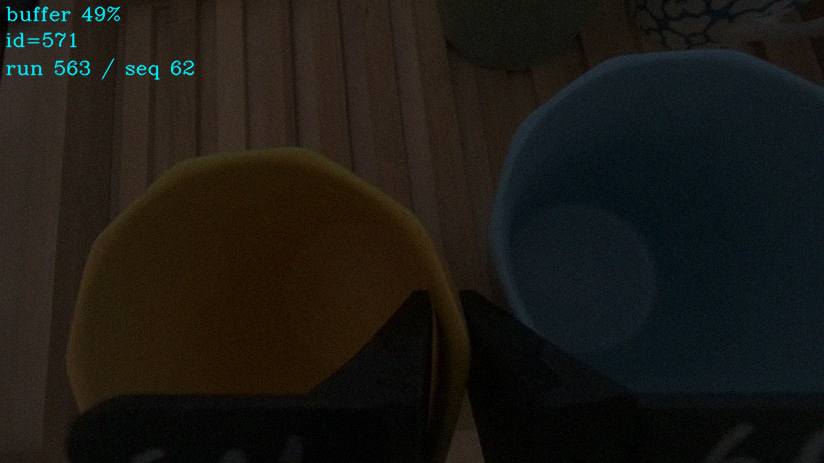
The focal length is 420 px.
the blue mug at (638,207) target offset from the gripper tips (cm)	8 right / 1 up / 6 forward
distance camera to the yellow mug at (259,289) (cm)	14
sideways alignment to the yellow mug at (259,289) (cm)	6 left
